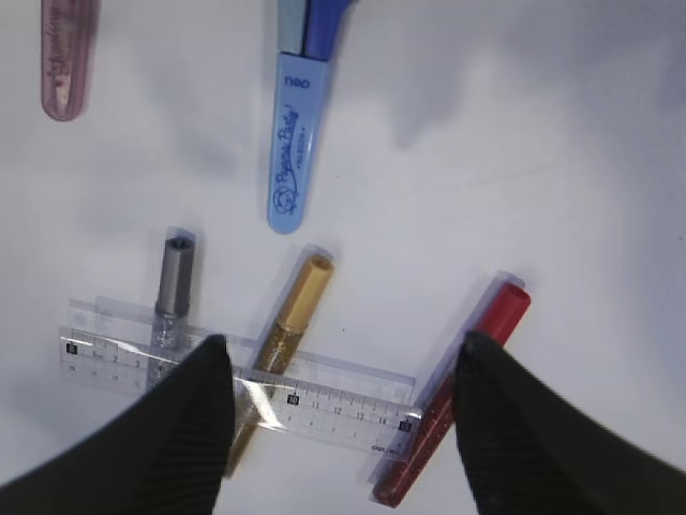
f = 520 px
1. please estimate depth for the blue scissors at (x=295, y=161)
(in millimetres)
196 mm.
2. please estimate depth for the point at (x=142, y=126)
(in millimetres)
205 mm.
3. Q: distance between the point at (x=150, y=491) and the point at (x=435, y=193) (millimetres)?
152 mm.
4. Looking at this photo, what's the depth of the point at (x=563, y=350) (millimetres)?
223 mm.
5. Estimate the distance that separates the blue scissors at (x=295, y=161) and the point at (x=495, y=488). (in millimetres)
134 mm.
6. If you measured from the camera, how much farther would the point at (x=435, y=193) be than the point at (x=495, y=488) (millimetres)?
108 mm.
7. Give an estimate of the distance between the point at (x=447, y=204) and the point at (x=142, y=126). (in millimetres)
122 mm.
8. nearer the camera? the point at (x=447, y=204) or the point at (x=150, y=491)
The point at (x=150, y=491).
